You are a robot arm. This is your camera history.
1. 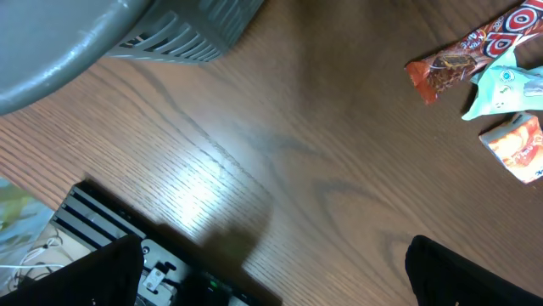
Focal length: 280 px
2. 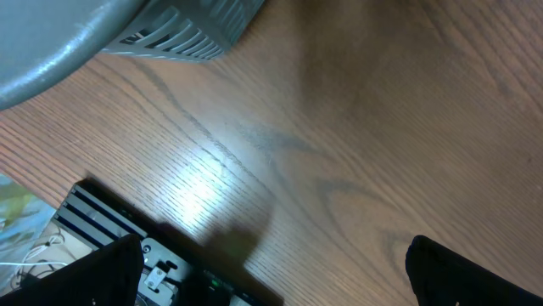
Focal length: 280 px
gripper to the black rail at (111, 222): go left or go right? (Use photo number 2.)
left
